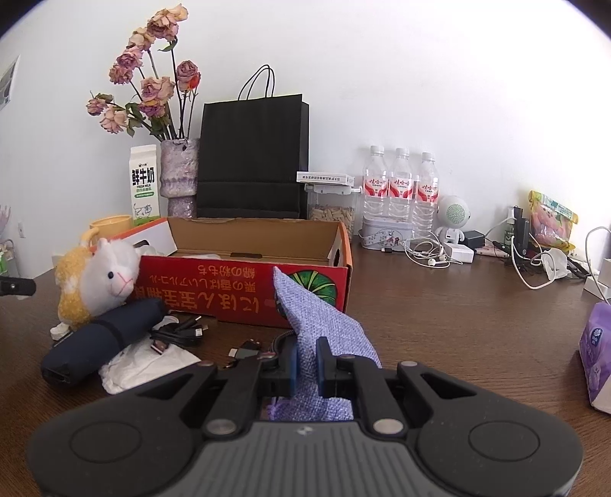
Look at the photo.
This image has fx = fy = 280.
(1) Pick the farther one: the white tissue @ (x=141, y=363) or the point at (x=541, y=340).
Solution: Probably the point at (x=541, y=340).
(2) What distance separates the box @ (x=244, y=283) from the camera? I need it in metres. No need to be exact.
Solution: About 0.27 m.
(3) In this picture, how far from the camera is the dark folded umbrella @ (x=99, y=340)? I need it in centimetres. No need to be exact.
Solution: Close to 18 cm.
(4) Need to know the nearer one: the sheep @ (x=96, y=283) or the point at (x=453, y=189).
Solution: The nearer one is the sheep @ (x=96, y=283).
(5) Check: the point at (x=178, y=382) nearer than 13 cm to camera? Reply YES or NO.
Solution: YES
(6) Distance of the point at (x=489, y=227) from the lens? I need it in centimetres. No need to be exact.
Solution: I'd say 65 cm.
